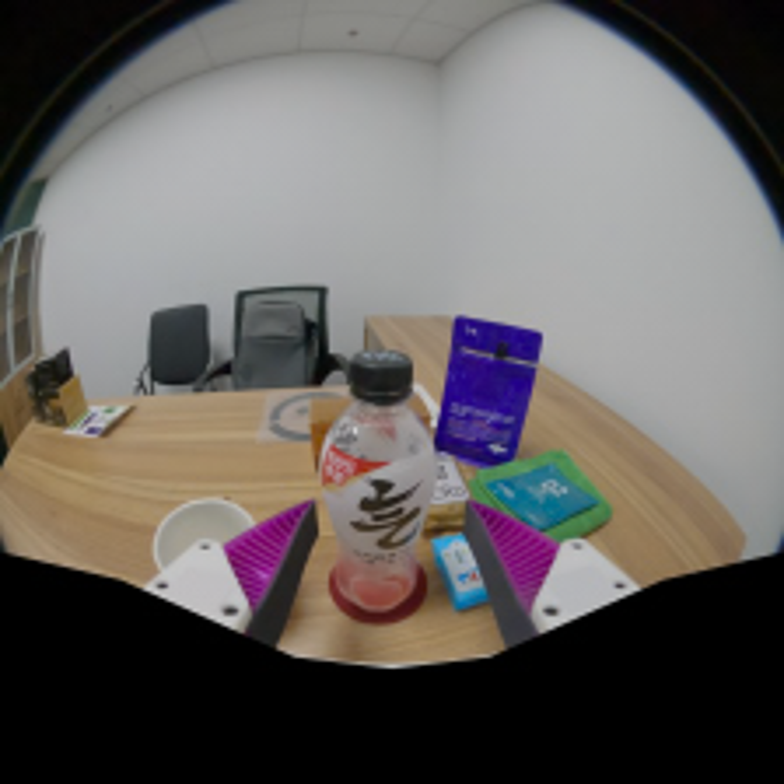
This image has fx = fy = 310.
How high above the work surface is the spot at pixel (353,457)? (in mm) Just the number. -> 169
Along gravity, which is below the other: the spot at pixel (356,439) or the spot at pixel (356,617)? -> spot at pixel (356,617)
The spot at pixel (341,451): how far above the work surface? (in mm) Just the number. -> 169
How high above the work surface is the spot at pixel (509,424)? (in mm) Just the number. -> 68
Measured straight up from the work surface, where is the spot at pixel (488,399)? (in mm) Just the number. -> 94
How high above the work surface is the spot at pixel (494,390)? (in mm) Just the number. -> 107
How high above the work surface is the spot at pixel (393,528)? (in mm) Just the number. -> 130
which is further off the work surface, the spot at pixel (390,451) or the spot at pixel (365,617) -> spot at pixel (390,451)
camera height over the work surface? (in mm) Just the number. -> 260
